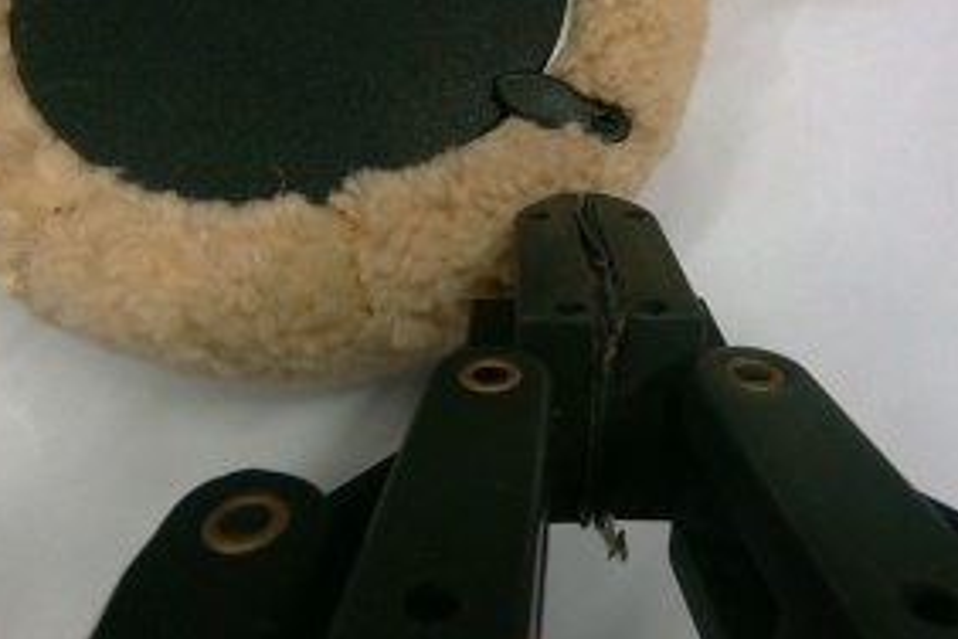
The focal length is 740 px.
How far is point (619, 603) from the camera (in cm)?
10.7
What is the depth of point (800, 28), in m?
0.152
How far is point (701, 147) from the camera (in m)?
0.140
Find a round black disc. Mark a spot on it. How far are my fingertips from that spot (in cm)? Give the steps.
Where the fingertips would meet: at (575, 248), depth: about 11.2 cm
Round black disc: at (273, 28), depth: about 11.6 cm
Forward = object depth - fingertip depth = 11.6 - 11.2 = 0.4 cm
Right of the fingertips: about -4.7 cm
Down from the fingertips: about -3.4 cm
Total distance = sqrt(forward^2 + right^2 + down^2) = sqrt(0.4^2 + (-4.7)^2 + (-3.4)^2) = 5.8 cm
